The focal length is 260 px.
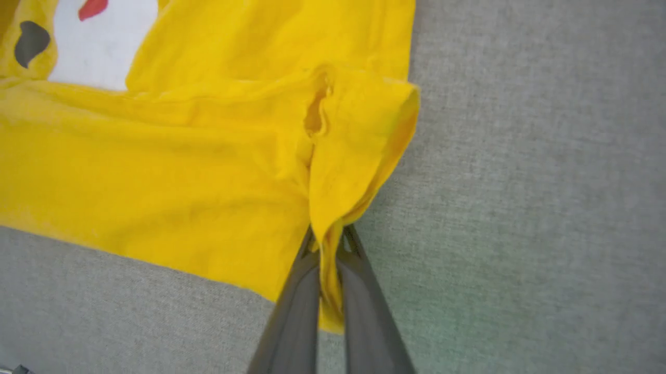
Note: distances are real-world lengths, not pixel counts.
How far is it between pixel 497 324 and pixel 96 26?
0.25 meters

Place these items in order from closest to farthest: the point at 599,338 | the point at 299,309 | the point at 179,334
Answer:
the point at 299,309 → the point at 599,338 → the point at 179,334

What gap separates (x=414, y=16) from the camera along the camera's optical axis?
0.11m

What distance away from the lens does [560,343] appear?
0.299 feet

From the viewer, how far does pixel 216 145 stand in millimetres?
114

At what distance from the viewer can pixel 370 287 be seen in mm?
66

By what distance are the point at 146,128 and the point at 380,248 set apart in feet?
0.40

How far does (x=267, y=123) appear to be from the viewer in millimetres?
110

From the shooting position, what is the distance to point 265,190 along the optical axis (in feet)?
0.36

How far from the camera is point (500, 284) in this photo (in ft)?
0.32

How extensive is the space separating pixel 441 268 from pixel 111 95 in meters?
0.18

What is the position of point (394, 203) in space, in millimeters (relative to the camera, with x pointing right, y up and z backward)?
(26, -7, -105)

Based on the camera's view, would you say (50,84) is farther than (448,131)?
Yes

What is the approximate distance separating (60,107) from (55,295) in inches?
4.31

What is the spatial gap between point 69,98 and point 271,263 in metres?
0.14

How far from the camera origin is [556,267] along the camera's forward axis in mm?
93

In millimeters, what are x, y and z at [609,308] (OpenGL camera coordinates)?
(103, -45, -89)

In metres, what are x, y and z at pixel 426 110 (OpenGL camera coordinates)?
(0.040, 0.032, -0.107)

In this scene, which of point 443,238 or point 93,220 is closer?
point 443,238

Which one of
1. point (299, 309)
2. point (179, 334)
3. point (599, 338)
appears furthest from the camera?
point (179, 334)

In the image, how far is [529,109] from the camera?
100 millimetres

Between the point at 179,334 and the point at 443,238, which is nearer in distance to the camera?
the point at 443,238

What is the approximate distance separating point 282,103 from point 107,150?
10.0 cm
